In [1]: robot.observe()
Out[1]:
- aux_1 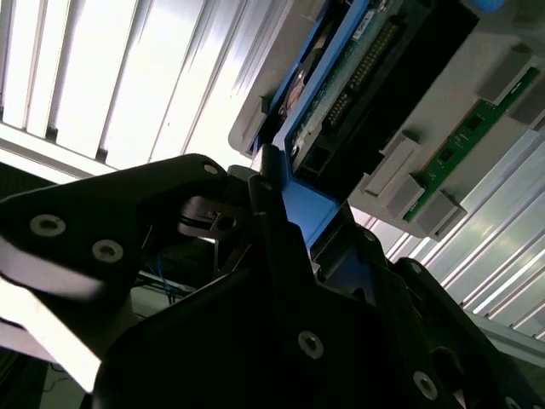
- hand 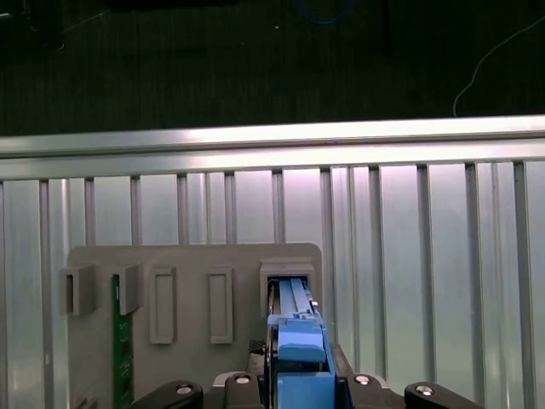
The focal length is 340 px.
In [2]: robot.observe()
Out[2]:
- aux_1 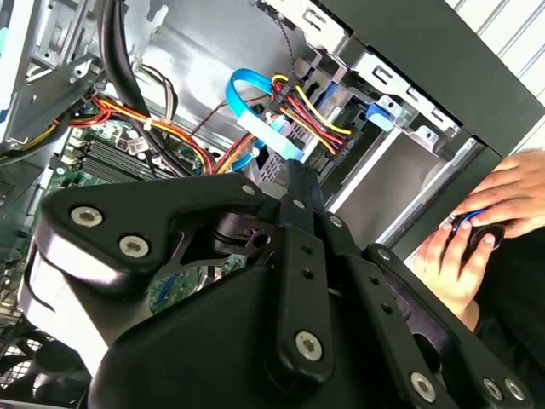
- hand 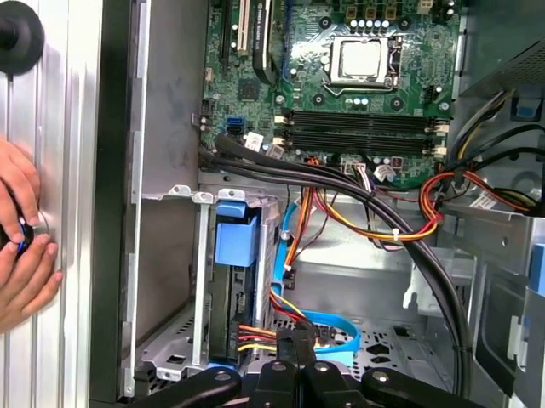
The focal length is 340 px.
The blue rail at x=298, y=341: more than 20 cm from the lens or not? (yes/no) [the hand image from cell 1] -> No.
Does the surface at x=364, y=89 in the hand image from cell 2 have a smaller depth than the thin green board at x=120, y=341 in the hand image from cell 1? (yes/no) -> No.
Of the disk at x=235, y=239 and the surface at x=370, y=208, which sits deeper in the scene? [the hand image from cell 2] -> surface at x=370, y=208
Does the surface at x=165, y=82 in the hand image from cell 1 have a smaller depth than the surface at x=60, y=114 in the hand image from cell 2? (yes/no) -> No.
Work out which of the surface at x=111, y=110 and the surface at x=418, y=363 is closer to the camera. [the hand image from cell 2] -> surface at x=111, y=110
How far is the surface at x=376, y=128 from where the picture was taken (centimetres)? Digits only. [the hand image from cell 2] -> 32.2
